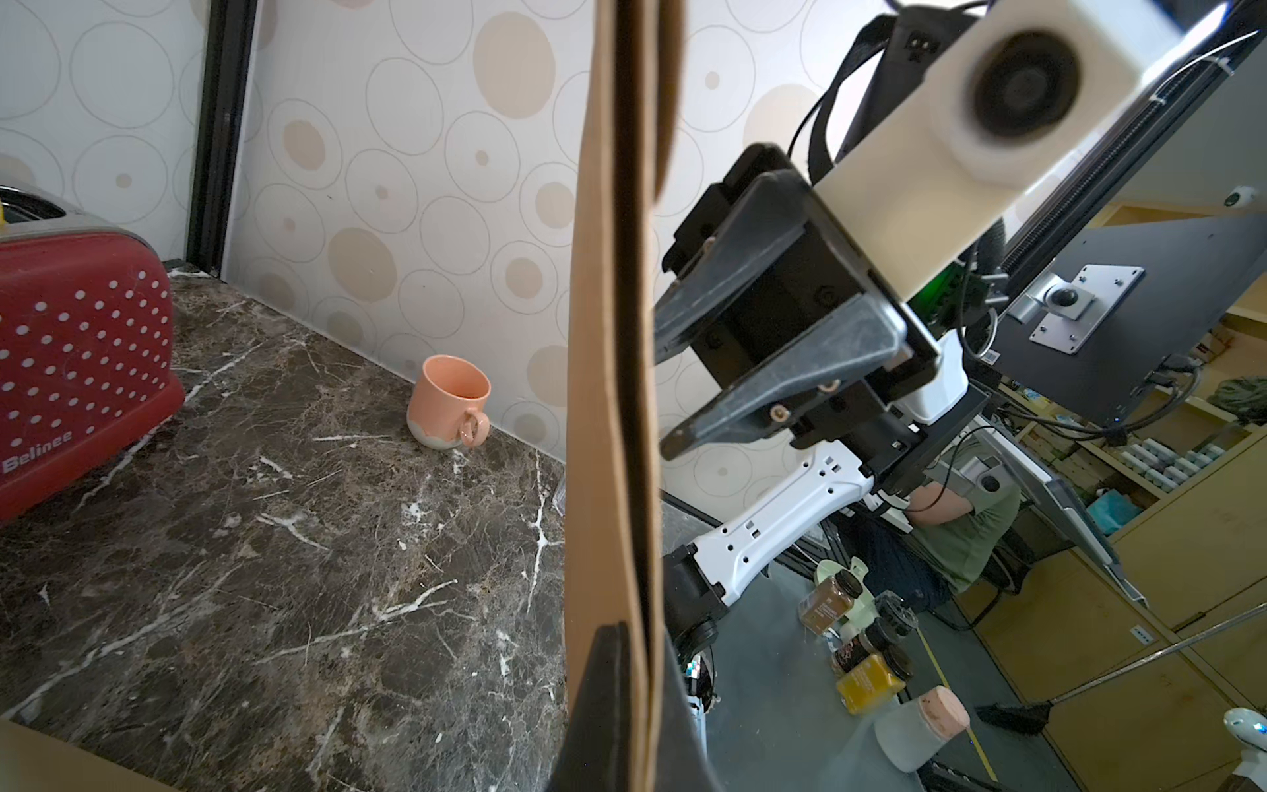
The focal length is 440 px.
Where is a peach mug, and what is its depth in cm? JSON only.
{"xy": [453, 404], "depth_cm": 56.0}
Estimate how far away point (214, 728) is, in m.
0.305
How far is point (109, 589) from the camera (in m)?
0.330
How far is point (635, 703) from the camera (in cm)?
6.5
